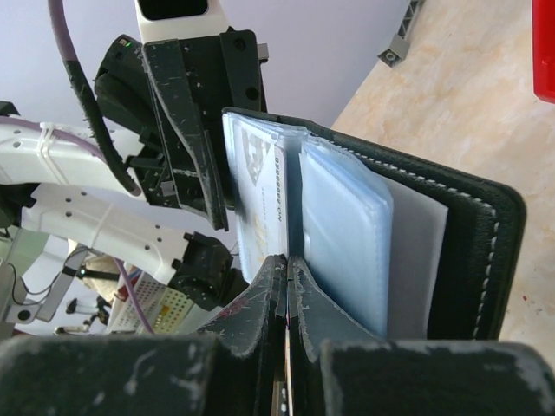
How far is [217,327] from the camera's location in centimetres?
8.0

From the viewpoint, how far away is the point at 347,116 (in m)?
0.652

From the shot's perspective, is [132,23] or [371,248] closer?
[371,248]

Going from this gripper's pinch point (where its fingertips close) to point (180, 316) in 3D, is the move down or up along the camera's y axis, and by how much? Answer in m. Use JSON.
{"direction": "down", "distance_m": 0.262}

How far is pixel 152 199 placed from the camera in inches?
15.38

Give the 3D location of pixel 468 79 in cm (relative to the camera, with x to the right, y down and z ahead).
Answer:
(20.1, -13.5, 38.3)

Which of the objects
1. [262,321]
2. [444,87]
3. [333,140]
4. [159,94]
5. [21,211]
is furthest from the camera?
[21,211]

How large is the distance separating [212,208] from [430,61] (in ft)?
1.353

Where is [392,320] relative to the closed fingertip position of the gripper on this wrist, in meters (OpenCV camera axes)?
(0.028, 0.010, -0.047)

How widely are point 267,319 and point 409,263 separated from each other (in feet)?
0.141

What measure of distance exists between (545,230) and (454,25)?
0.341 m

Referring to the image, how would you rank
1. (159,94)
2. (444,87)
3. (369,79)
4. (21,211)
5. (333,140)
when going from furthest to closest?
(369,79) → (21,211) → (444,87) → (159,94) → (333,140)

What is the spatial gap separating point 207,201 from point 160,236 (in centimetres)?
34.7

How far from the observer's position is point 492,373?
0.101ft

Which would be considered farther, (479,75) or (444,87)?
(444,87)

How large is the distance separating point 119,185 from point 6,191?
0.150 m

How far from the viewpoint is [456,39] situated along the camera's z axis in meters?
0.442

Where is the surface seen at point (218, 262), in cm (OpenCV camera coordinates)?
(-8.3, 7.7, 53.6)

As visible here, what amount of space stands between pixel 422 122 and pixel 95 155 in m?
0.354

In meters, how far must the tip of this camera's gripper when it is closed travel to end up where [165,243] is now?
0.399

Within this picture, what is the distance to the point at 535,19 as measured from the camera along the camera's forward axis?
0.229 meters

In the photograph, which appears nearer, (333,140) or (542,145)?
(333,140)

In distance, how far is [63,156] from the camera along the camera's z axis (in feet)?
1.265

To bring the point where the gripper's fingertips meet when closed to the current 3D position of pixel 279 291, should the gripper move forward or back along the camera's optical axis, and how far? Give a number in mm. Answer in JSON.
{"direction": "back", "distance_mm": 45}

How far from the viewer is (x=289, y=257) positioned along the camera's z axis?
0.137 metres

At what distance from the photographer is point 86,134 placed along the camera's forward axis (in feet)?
1.330

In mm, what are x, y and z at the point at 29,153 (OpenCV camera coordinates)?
(-250, -55, 390)
